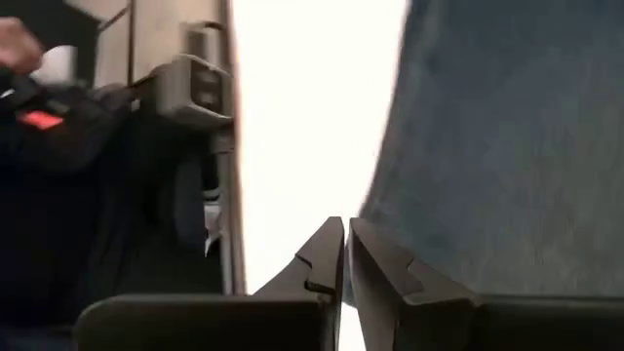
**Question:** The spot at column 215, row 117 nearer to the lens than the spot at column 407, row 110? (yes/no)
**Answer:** No

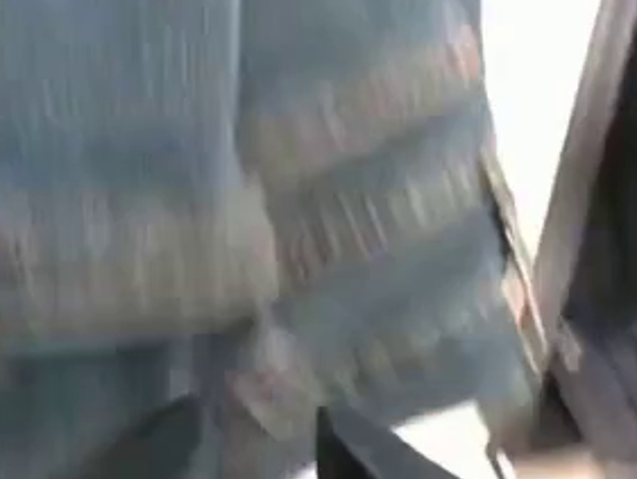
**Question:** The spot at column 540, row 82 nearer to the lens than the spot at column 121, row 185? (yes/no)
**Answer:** No

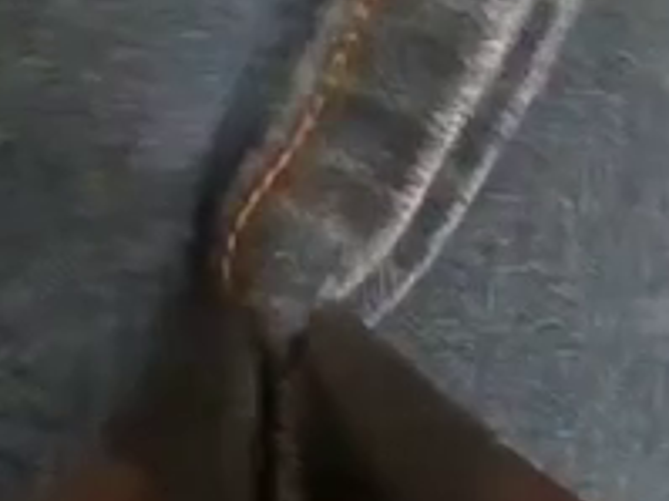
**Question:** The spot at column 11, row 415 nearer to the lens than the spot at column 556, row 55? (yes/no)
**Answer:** Yes

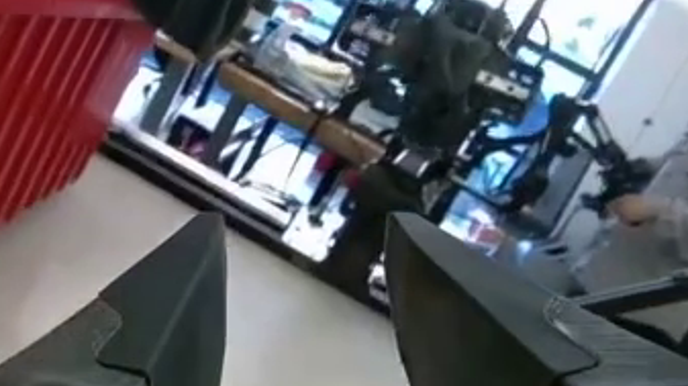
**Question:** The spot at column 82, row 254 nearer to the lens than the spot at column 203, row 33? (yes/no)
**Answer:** No

